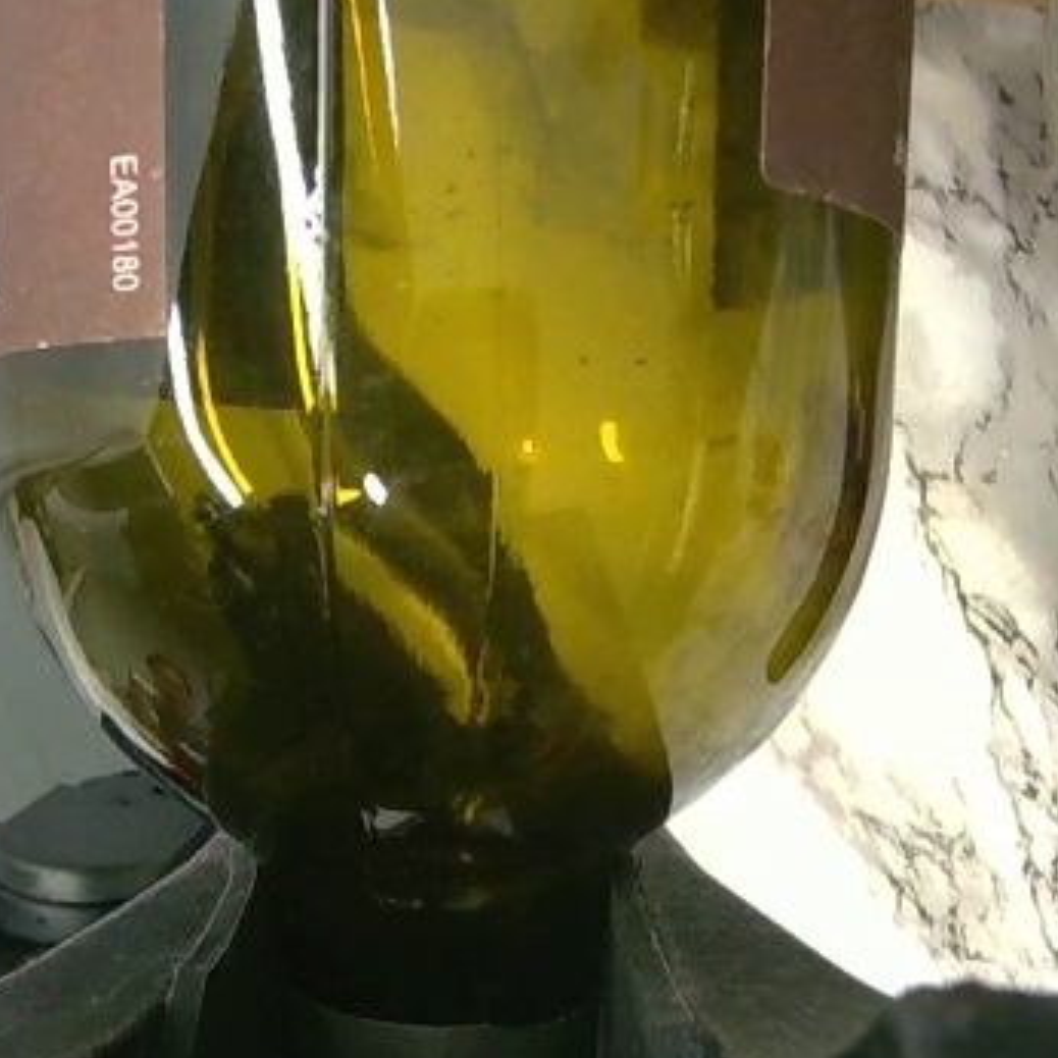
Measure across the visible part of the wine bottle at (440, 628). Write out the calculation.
Real span ≈ 6.8 cm
Edge pixels: (47, 628), (833, 628)
Apparent span = 833 - 47 = 786 px
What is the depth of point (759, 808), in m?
0.259
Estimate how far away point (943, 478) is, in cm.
23.1
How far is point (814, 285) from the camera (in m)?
0.092
